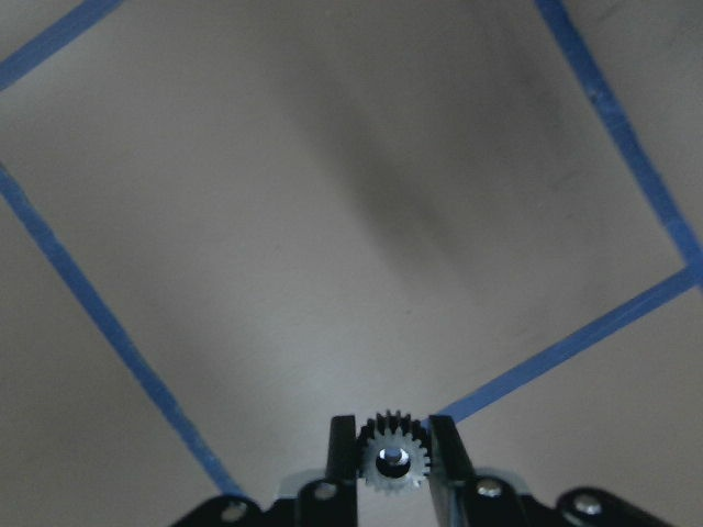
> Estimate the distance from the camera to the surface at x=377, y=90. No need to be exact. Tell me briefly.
9 in or so.
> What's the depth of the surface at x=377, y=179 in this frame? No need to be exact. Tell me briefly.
Close to 9 in.
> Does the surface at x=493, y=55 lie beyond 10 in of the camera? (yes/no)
no
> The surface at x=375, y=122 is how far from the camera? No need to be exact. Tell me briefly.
The depth is 9 in.
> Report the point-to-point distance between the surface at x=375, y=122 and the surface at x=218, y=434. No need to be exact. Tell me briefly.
That's roughly 6 in.
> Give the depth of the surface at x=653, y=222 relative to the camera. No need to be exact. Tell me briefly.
That's 9 in.
